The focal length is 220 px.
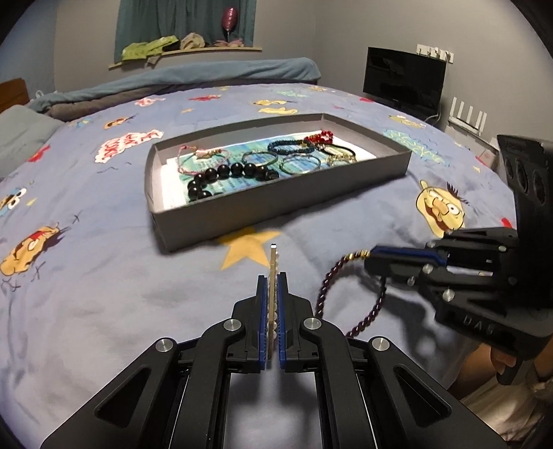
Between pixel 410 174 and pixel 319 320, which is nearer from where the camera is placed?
pixel 319 320

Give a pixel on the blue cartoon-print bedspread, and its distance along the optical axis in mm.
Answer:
(94, 277), 118 mm

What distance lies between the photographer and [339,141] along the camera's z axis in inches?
12.91

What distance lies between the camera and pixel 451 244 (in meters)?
0.124

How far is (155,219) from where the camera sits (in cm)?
13.0

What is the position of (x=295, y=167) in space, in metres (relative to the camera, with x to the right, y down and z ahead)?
(0.022, -0.067, 0.252)

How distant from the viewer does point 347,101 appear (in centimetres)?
72.8

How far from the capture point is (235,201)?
15.2cm

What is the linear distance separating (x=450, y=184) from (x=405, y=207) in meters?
0.164

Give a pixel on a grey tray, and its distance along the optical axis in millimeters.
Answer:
[273,213], 177 millimeters

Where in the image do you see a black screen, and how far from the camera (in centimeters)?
[403,84], 116.8 centimeters

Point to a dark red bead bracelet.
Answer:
(323, 295)

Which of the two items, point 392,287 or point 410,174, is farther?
point 410,174

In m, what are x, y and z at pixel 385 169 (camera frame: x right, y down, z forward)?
(0.121, -0.062, 0.218)

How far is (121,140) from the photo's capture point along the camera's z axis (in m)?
0.358

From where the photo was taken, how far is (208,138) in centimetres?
29.0

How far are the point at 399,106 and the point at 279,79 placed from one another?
0.921 m

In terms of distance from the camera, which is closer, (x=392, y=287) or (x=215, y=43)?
(x=392, y=287)

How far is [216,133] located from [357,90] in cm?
194.2

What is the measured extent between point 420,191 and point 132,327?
311 mm

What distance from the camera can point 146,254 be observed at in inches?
5.65
